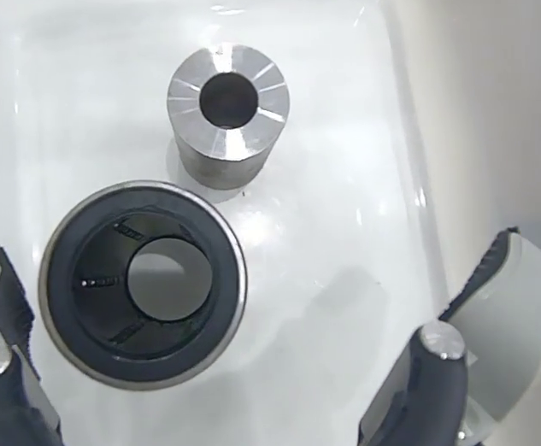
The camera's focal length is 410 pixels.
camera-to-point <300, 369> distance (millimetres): 169
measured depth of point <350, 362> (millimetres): 172
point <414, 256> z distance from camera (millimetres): 180
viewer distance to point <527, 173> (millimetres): 130
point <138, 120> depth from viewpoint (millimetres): 170
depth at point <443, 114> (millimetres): 171
